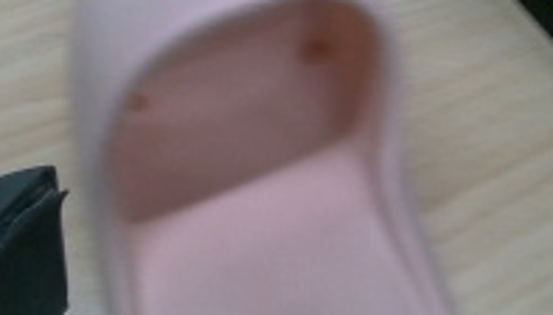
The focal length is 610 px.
> Is the distance from the camera to the point at (287,279) greater than the distance to the point at (548,46)?
nope
> Depth reading at the sandal at (273,246)?
~20.1 centimeters
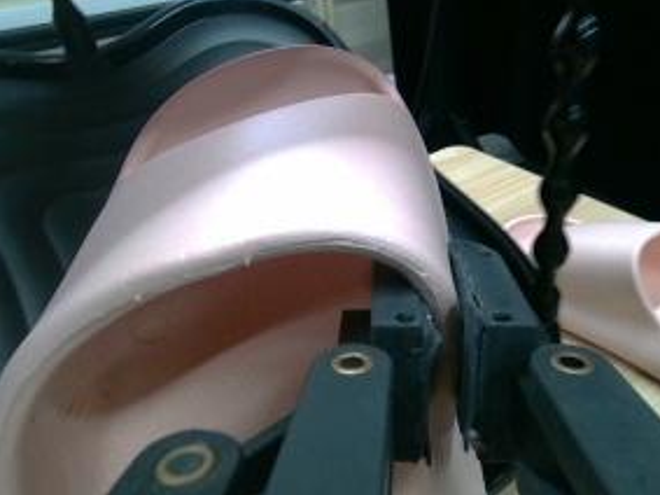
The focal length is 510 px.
> Is the distance from the camera to the point at (635,330) greater than the distance to the point at (647,101)?
nope
> Depth reading at the point at (504,349)?
~7.3 centimeters
